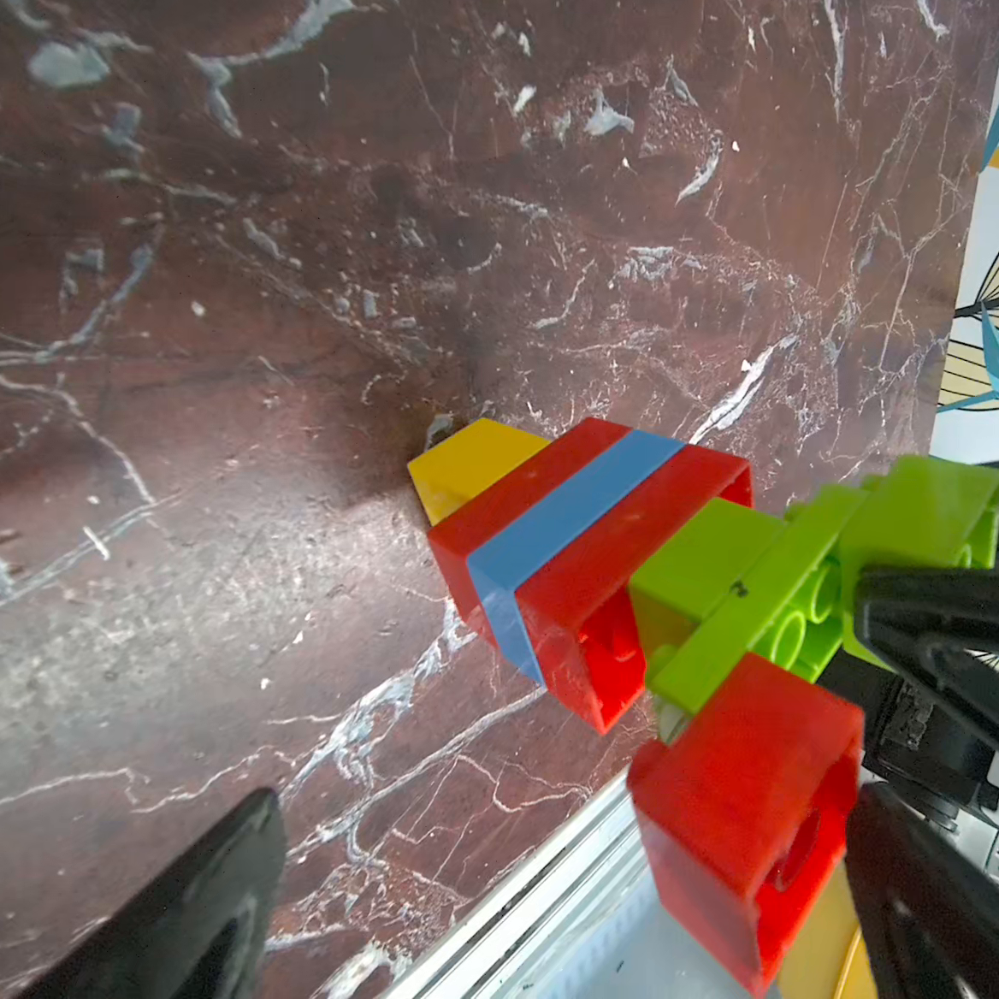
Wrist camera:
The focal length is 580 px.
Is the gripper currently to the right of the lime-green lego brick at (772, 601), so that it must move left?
no
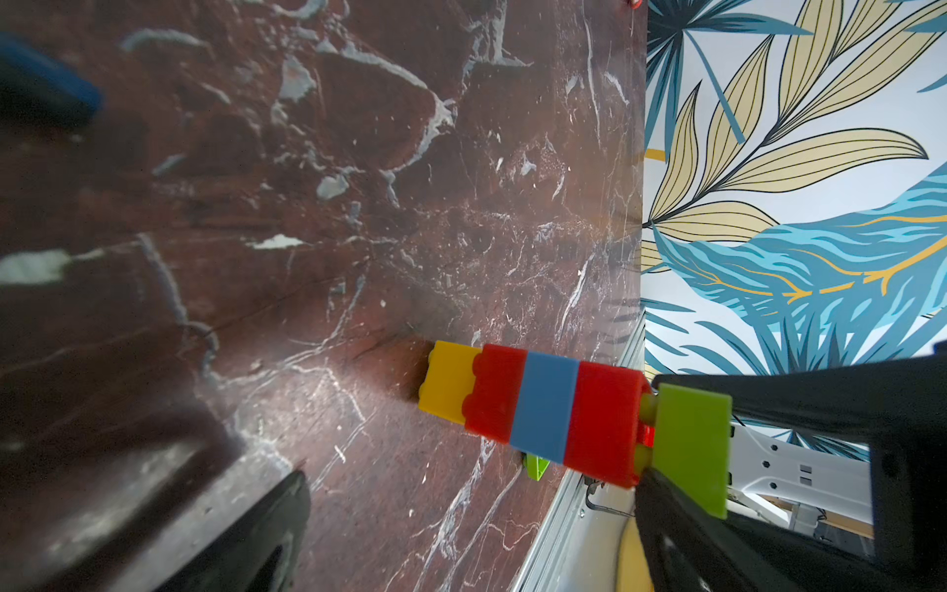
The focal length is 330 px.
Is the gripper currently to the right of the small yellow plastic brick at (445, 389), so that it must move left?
yes
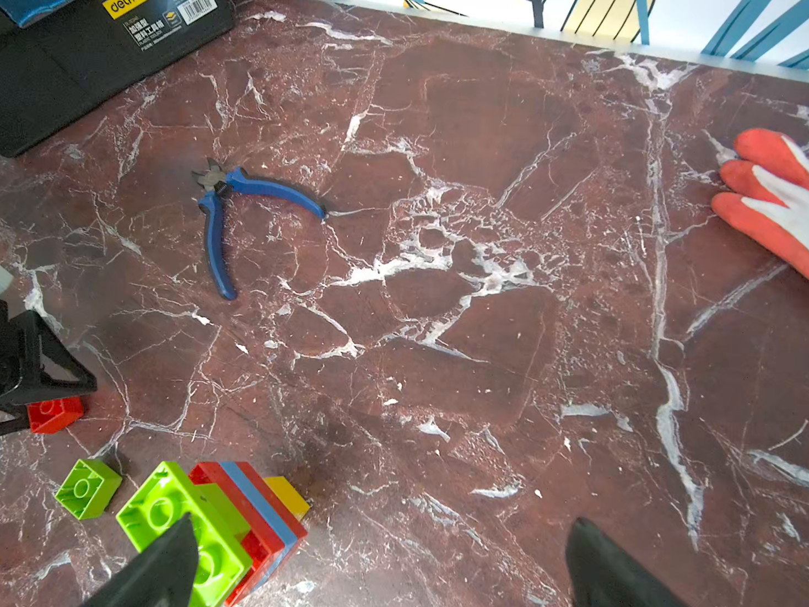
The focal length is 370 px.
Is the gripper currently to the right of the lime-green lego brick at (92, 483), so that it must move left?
yes
